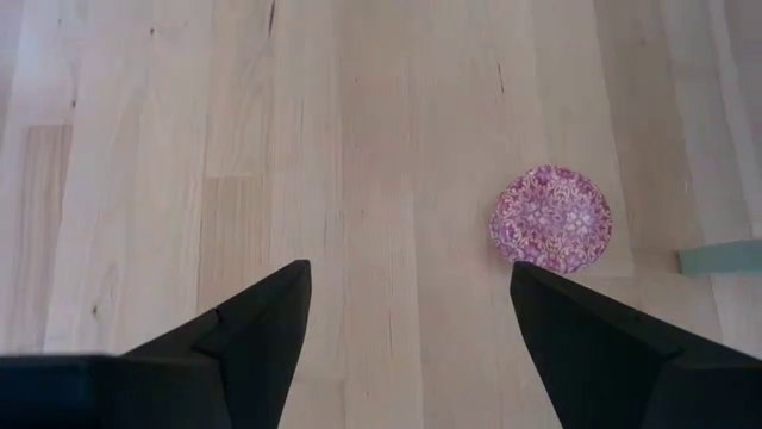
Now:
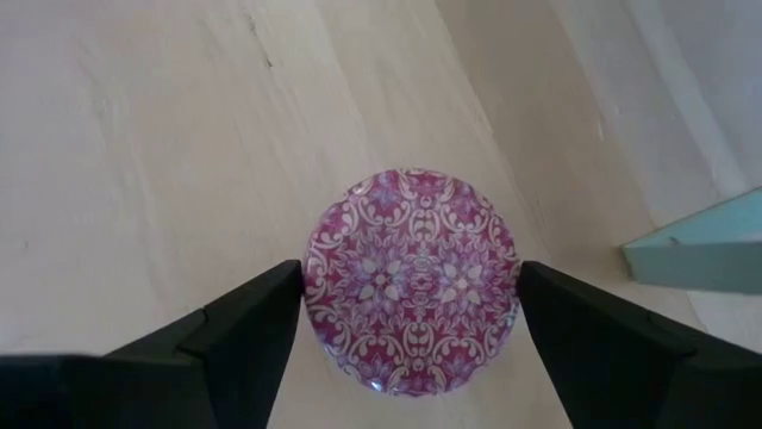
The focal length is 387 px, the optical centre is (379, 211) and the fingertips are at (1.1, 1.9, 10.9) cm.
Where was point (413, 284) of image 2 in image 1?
[553, 218]
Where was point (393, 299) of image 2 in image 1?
[542, 224]
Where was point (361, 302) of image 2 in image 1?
[527, 221]
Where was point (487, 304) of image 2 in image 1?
[591, 234]
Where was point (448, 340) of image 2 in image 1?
[568, 248]
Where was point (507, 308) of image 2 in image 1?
[602, 239]
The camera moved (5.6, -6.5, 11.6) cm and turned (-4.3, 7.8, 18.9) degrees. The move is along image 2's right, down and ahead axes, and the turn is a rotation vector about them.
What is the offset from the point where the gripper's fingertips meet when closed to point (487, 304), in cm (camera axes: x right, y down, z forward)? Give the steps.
Match in image 1: (591, 234)
Lens distortion: small
Corrected for the turn = (591, 234) rotated by (4.3, -7.8, -18.9) degrees = (520, 147)
Shift in y = 147 - 304 = -157 px
Pixels from centre = 147 - 211 = -64 px
Depth = (focal length × move down - pixels from centre × move ahead) / shift = (387 × (-6.5) - (-64) × 11.6) / (-157) = (-2515.5 - (-742.4)) / (-157) = -1773.1 / (-157) = 11.3 cm
Right of the camera = (x - centre x) × depth / focal length = (487 - 379) × 11.3 / 387 = 3.2 cm
Down from the camera = (y - centre y) × depth / focal length = (304 - 211) × 11.3 / 387 = 2.7 cm
Offset = (right, down, depth) - fingertips = (3.2, 2.7, 11.3) - (1.1, 1.9, 10.9) = (2.1, 0.8, 0.4) cm
Between the fingers? maybe
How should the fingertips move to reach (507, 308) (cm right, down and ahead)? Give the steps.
Match in image 1: (602, 239)
Lens distortion: small
Corrected for the turn = (602, 239) rotated by (4.3, -7.8, -18.9) degrees = (531, 149)
Shift in y = 149 - 308 = -159 px
Pixels from centre = 149 - 211 = -62 px
Depth = (focal length × move down - pixels from centre × move ahead) / shift = (387 × (-6.5) - (-62) × 11.6) / (-159) = (-2515.5 - (-719.2)) / (-159) = -1796.3 / (-159) = 11.3 cm
Right of the camera = (x - centre x) × depth / focal length = (507 - 379) × 11.3 / 387 = 3.7 cm
Down from the camera = (y - centre y) × depth / focal length = (308 - 211) × 11.3 / 387 = 2.8 cm
Offset = (right, down, depth) - fingertips = (3.7, 2.8, 11.3) - (1.1, 1.9, 10.9) = (2.6, 0.9, 0.4) cm
Between the fingers? maybe
